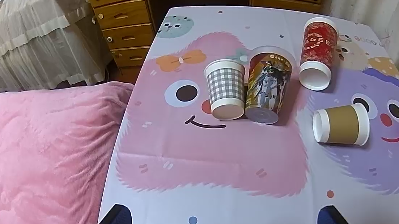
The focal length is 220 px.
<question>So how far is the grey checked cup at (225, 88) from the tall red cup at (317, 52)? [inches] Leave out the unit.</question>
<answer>8.0</answer>
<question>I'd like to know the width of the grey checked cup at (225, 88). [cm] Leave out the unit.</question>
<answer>6.0</answer>
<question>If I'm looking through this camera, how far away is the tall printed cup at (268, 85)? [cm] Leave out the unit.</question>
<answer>34.2</answer>
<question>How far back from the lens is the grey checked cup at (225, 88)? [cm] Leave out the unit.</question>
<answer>35.0</answer>
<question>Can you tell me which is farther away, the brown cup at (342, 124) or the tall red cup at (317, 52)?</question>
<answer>tall red cup</answer>
